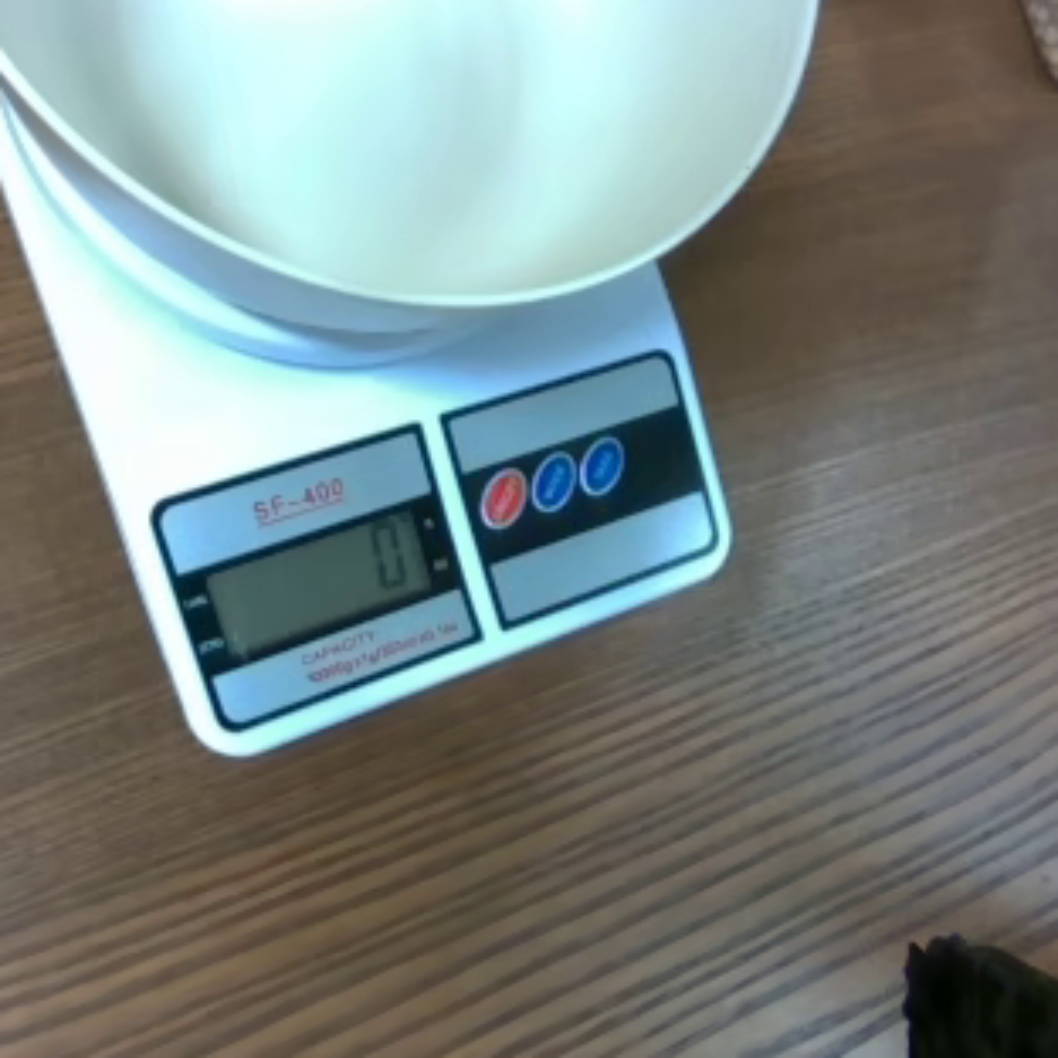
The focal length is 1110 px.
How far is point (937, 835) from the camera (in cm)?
32.7
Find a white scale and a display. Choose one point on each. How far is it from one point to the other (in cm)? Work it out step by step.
White scale: pixel (405, 513), depth ≈ 26.4 cm
Display: pixel (350, 571), depth ≈ 26.0 cm
Offset in the image plane ≈ 1.9 cm
Depth offset = 26.4 − 26.0 = 0.4 cm
Total distance = √(offset in the image plane² + depth offset²) = √(1.9² + 0.4²) = 1.9 cm
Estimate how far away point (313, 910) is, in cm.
27.0
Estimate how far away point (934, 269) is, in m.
0.343
